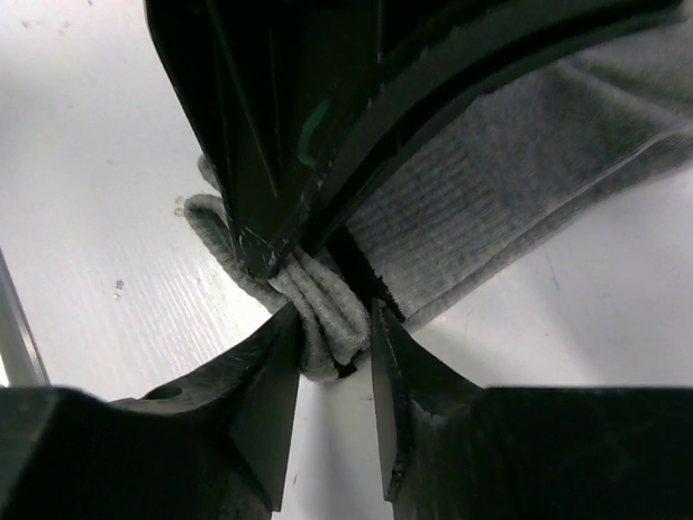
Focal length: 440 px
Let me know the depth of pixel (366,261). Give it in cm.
15.4 centimetres
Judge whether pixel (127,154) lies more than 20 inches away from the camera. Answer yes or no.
no
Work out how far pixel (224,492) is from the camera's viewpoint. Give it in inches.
2.7 inches
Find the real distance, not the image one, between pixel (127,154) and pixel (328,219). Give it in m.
0.119 metres
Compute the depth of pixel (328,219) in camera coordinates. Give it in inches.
4.8 inches
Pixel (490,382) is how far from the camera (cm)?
14.6 centimetres
